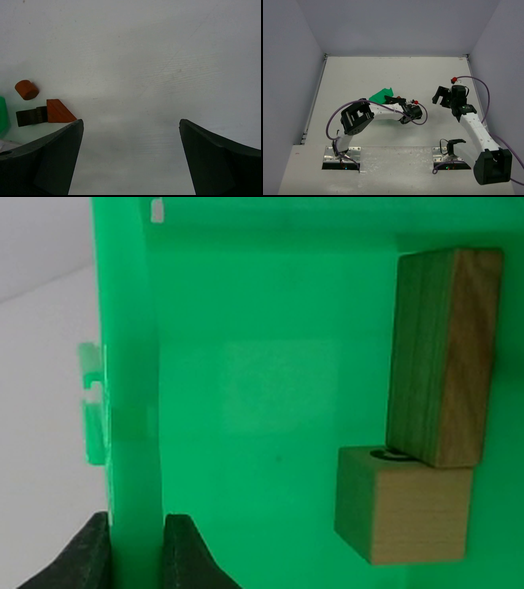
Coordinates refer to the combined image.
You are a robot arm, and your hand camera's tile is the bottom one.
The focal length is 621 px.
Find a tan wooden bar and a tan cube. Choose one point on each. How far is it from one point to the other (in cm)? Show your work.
Tan wooden bar: pixel (443, 358), depth ≈ 18.3 cm
Tan cube: pixel (404, 503), depth ≈ 19.5 cm
Gap across the image ≈ 4.5 cm
Depth gap = 19.5 − 18.3 = 1.2 cm
Distance = √(gap across the image² + depth gap²) = √(4.5² + 1.2²) = 4.7 cm
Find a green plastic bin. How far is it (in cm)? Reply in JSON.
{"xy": [289, 286], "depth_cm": 20.0}
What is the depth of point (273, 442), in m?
0.216
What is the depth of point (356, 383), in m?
0.212
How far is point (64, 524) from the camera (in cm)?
71.2
